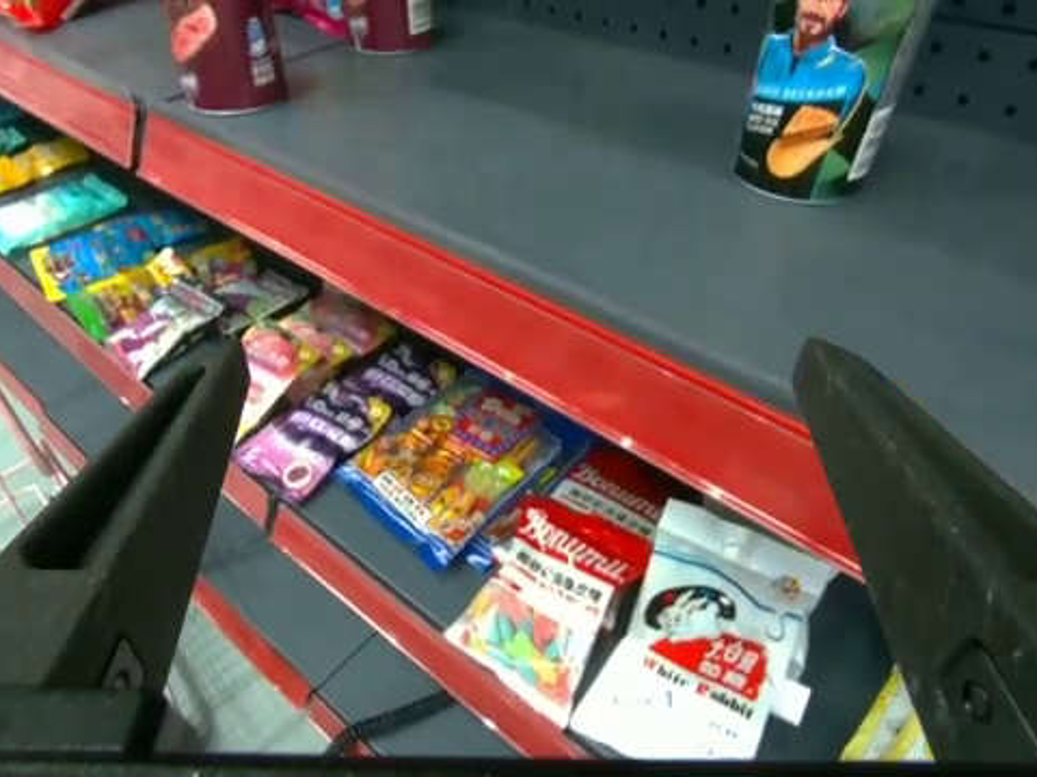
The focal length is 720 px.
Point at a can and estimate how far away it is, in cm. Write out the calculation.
Position in the image: (841, 44)
Edges: (754, 73), (893, 108)
Size in pixels = √((893 - 754)² + (108 - 73)²) = 143 px
Physical size ≈ 6.1 cm
Depth = focal length · physical size / size in pixels = 720 · 6.1 / 143 = 30.7 cm
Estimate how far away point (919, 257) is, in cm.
31.6
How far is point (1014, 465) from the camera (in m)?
0.222
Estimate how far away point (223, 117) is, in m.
0.424
